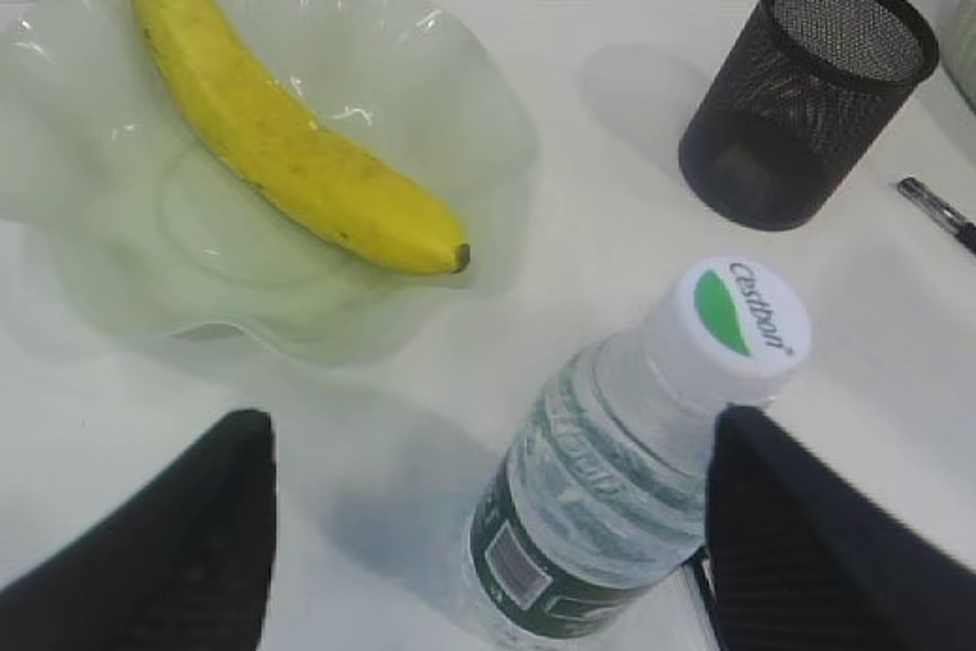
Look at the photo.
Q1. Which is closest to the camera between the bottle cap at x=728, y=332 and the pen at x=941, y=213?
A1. The bottle cap.

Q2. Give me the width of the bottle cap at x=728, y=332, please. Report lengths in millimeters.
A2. 34 mm.

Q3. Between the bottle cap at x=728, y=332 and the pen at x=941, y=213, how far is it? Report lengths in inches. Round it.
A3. 14 in.

